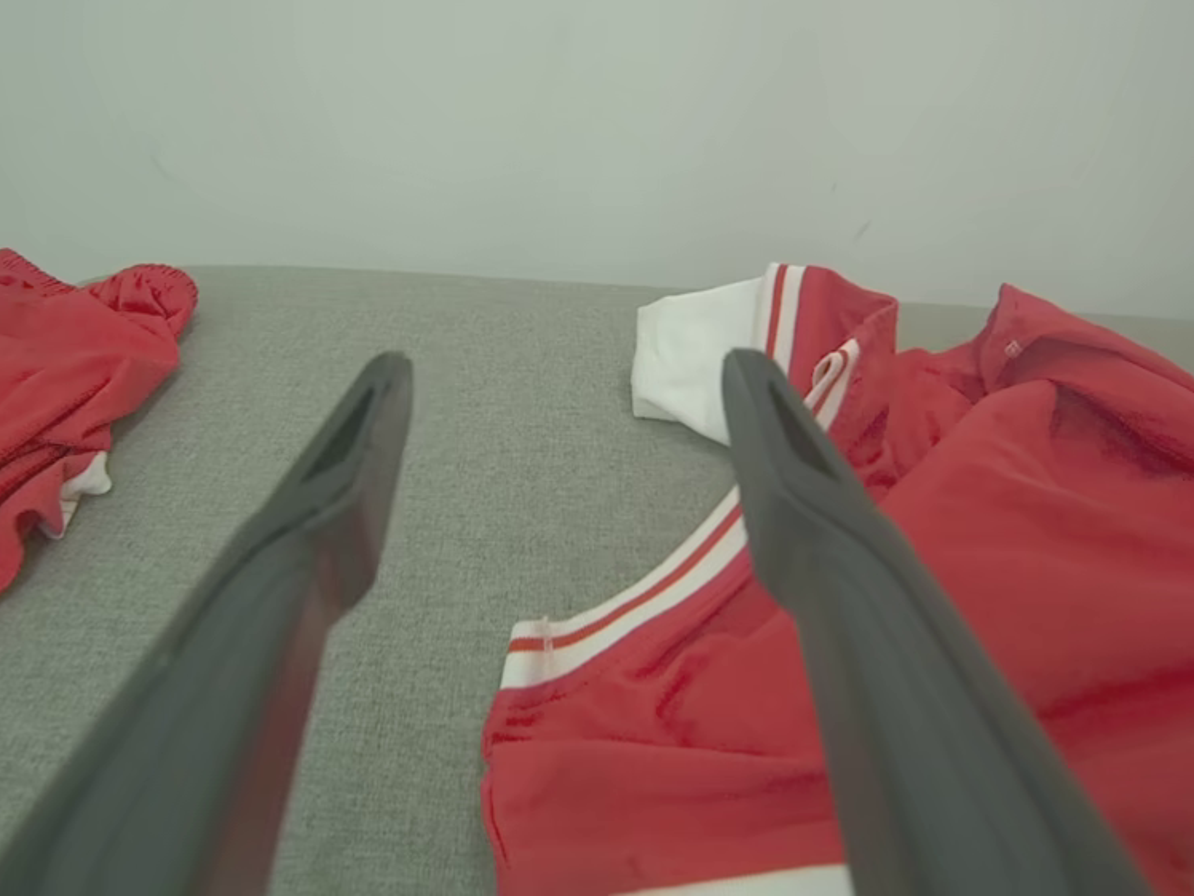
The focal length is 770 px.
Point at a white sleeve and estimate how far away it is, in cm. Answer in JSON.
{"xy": [695, 326], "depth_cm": 31.9}
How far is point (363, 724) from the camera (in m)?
0.210
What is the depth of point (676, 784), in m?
0.182
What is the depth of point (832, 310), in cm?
28.2
